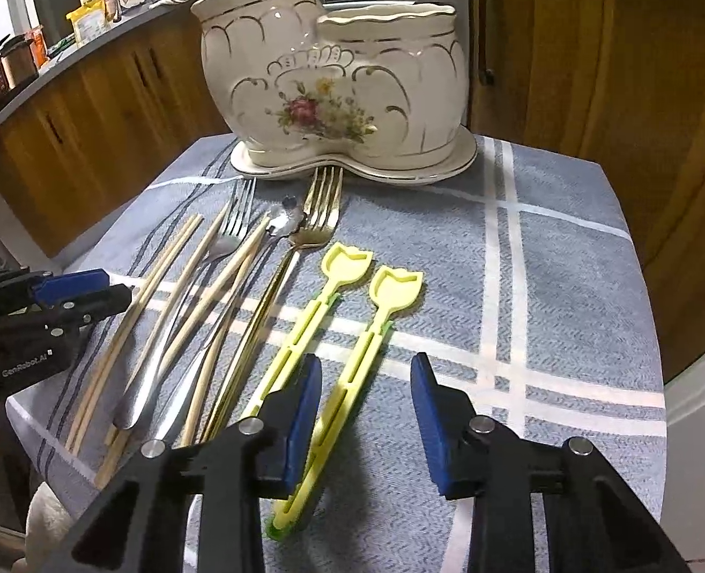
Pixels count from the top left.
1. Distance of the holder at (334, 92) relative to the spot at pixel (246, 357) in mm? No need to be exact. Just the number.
146
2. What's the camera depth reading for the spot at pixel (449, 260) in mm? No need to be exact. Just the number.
173
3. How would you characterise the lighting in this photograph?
Bright and fairly even
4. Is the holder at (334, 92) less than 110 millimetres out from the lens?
no
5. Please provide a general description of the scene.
Forks, other metal cutlery, chopsticks and two yellow-green plastic utensils lie on a surface covered with a blue-grey cloth with pale stripes. A cream ceramic container stands behind them, with wooden cabinets in the background. Black gripper jaws with blue pads extend into the foreground, and part of another gripper is visible at the left.
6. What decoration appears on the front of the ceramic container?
It bears a floral design with a reddish-pink bloom, a yellow bloom and green leaves.
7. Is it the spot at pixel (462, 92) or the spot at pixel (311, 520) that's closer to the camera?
spot at pixel (311, 520)
